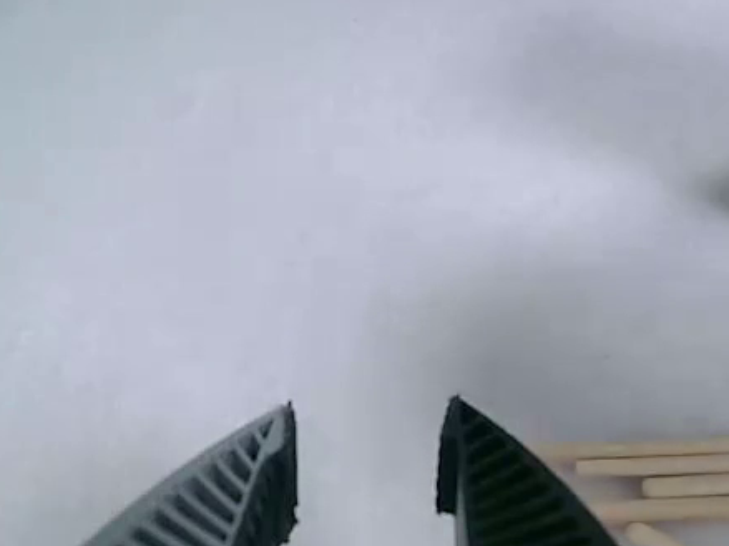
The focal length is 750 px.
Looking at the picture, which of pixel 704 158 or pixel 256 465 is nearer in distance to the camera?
pixel 256 465

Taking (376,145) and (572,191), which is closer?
(572,191)

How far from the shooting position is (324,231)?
290 millimetres

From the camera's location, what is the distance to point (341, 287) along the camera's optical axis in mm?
270

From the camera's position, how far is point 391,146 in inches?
12.45

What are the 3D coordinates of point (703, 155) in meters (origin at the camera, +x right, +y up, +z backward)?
(0.125, 0.043, -0.283)

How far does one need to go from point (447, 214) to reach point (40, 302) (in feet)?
0.531

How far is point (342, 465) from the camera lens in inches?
8.83

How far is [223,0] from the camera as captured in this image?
419mm

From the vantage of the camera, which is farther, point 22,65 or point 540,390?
point 22,65

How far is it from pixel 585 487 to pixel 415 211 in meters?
0.122

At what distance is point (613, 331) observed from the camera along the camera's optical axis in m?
0.240

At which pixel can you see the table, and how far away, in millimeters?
[138, 133], 352 millimeters

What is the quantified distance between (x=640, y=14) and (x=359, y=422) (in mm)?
235

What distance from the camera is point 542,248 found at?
0.267 metres

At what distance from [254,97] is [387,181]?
0.094 meters

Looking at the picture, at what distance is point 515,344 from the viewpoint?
0.243 meters

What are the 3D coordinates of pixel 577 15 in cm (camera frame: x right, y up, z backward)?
(9.8, 11.9, -35.3)
